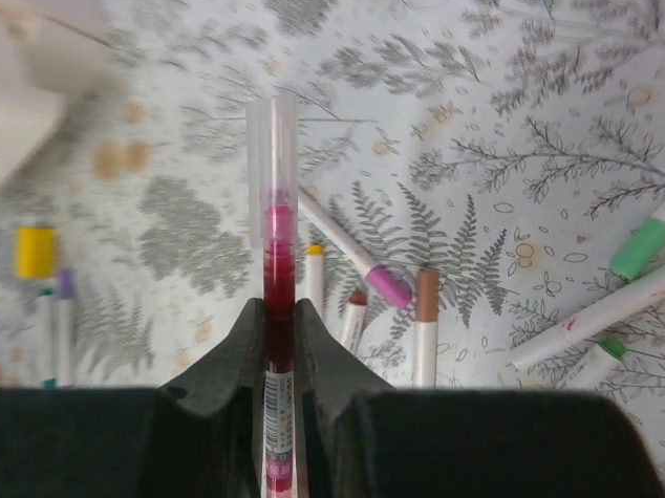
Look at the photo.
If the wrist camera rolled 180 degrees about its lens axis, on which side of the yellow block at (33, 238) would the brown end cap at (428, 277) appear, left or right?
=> left
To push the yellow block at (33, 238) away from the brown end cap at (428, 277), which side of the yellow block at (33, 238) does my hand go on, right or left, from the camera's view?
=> right
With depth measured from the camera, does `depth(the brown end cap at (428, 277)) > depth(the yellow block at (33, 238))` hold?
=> no
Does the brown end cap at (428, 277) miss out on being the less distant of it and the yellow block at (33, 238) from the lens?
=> no
